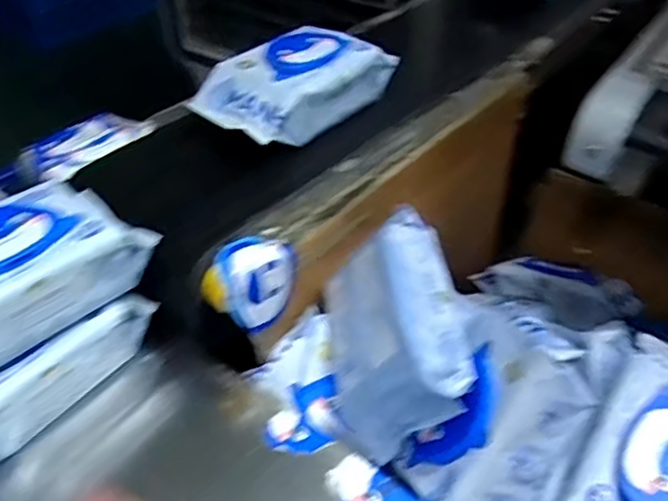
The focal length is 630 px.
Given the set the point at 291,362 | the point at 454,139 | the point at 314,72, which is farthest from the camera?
the point at 454,139

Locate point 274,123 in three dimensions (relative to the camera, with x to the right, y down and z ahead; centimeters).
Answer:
(-5.8, -12.4, 62.1)

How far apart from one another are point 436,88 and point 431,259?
84.3 cm

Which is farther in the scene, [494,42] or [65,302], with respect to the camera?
[494,42]

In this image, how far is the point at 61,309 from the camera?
0.50 meters

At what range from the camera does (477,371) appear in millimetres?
511

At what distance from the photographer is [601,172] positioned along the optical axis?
1.962ft

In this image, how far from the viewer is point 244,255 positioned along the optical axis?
0.54 meters

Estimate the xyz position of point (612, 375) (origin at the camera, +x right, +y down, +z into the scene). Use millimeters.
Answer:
(242, 109, 551)

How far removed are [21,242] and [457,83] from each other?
100.5 centimetres

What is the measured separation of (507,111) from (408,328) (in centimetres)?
46.6

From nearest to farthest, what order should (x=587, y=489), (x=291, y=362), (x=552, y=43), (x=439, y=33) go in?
(x=587, y=489) → (x=291, y=362) → (x=552, y=43) → (x=439, y=33)

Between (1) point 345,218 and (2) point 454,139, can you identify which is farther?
(2) point 454,139

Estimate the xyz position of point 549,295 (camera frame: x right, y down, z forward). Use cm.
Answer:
(30.4, 6.3, 89.3)

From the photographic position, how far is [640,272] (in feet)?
3.87

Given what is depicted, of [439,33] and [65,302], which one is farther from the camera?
[439,33]

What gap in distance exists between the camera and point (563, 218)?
1212 millimetres

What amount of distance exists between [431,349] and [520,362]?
69 mm

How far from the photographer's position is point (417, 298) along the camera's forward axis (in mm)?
529

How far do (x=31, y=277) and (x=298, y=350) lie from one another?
9.37 inches

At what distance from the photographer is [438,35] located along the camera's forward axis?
49.75 inches

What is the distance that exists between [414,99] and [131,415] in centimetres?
97.0

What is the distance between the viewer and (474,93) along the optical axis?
80.3 cm
